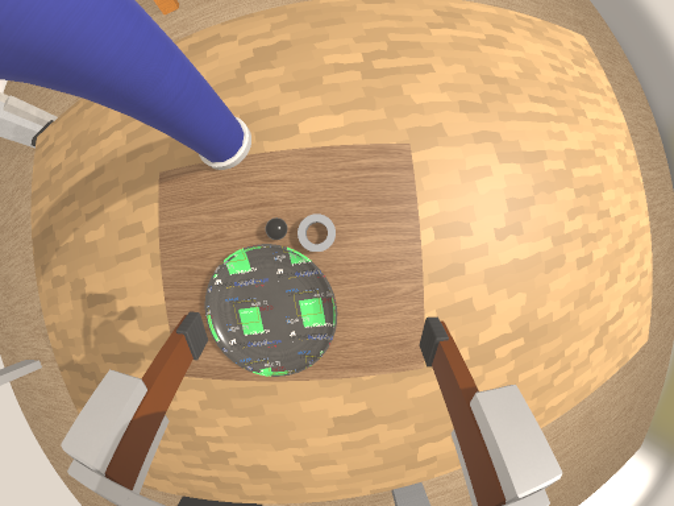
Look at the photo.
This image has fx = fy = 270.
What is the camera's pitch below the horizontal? 88°
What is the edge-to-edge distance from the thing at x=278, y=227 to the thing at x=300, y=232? 0.6 inches
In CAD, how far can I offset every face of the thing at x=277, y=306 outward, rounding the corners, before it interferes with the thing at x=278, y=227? 0.3 inches
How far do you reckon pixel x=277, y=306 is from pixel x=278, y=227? 4.7 inches
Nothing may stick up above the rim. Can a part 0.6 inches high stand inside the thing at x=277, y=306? yes
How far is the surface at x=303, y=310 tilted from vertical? 90°
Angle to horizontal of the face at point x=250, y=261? 24°
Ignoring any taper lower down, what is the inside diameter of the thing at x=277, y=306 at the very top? 7.8 inches
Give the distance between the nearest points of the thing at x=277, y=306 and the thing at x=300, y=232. 0.4 inches
